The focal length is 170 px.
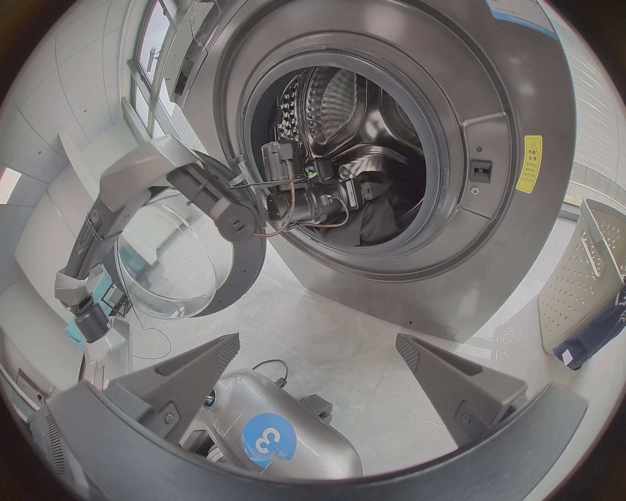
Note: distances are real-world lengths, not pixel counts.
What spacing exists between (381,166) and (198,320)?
3.800 ft

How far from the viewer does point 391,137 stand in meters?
0.353

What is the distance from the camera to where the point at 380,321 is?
1.631 feet

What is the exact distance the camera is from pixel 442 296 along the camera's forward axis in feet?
0.839

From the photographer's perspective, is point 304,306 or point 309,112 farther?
point 304,306

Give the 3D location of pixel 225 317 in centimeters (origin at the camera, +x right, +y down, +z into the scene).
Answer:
(-45.0, 34.4, 76.7)

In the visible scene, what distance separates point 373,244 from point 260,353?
1.901 ft

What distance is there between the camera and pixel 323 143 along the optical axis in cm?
48.2

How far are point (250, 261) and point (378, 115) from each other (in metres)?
0.478

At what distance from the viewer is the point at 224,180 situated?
11.88 inches

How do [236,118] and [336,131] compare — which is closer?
[236,118]

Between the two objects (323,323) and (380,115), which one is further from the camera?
(323,323)

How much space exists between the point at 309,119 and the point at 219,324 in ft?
3.130

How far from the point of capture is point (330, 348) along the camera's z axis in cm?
49.6

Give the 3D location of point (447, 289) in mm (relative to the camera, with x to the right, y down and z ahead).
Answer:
(228, 68, 236)

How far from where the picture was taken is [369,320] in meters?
0.513

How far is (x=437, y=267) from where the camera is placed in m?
0.224
